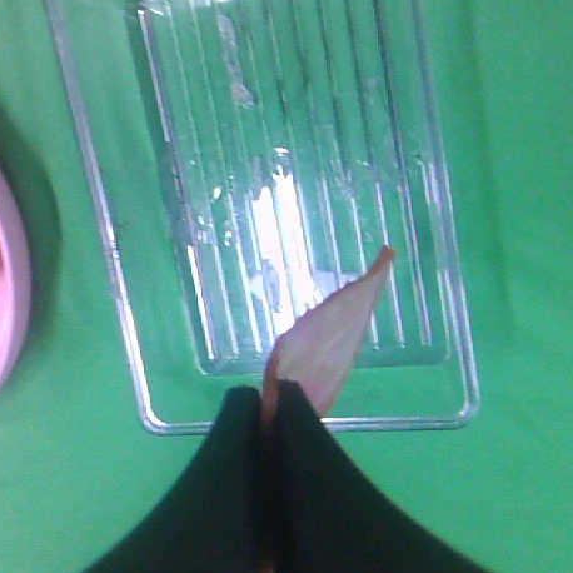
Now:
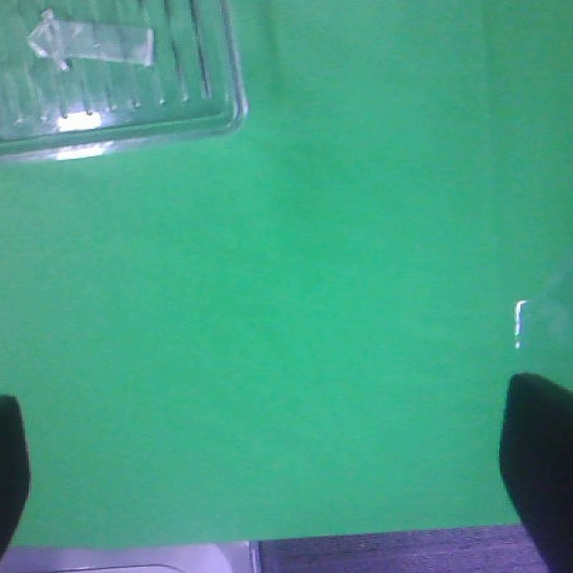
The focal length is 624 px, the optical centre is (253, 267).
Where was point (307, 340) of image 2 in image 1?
out of view
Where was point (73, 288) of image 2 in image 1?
hidden
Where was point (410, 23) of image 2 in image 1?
out of view
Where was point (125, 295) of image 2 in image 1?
hidden
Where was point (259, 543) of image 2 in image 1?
out of view
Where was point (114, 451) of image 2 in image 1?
out of view
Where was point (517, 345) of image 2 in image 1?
out of view
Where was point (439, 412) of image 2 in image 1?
out of view
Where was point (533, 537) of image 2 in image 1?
on the gripper
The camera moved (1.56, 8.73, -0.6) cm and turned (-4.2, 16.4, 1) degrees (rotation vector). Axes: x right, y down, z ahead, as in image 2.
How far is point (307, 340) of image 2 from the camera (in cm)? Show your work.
Match in image 1: out of view, so can't triangulate
Estimated depth ≈ 31.3 cm
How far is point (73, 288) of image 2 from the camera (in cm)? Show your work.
Match in image 1: hidden, so can't triangulate
Estimated depth ≈ 30.9 cm
